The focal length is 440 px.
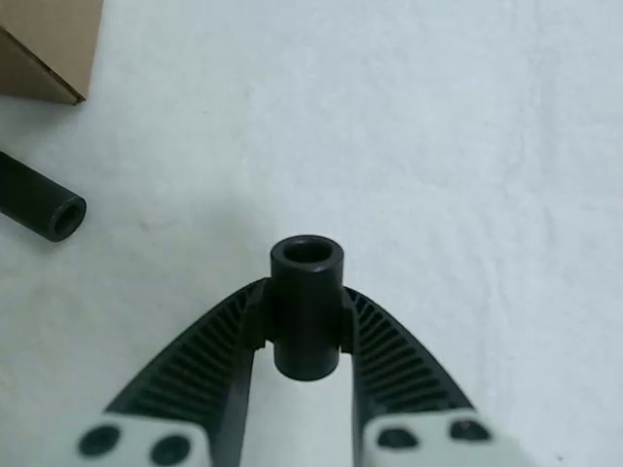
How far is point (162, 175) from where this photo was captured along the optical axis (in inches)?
6.53

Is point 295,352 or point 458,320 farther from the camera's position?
point 458,320

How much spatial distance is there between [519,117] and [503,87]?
1.3 centimetres

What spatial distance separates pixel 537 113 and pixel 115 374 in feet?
0.61

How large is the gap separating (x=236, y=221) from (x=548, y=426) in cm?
13.6

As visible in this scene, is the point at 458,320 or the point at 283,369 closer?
the point at 283,369

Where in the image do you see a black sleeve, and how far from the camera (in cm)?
(307, 306), 11.7 cm

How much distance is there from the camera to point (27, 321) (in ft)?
0.52

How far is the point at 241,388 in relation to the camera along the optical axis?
0.10m

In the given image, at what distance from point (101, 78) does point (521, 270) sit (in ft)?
0.57

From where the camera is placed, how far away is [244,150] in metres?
0.17

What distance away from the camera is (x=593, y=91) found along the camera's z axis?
0.561 feet

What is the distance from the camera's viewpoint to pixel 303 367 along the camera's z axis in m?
0.13

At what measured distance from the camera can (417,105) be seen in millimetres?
170

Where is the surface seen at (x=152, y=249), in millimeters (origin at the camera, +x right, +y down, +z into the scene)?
(-62, 6, 163)

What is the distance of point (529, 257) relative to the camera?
165mm

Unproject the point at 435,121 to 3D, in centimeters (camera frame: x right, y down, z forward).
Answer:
(4.4, -4.4, 17.0)
